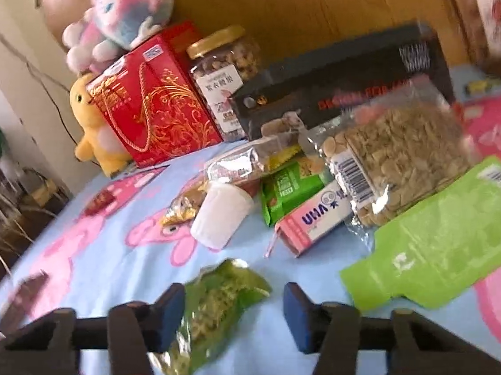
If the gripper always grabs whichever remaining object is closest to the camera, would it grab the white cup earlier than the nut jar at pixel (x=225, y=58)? yes
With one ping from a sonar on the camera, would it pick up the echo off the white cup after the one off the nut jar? no
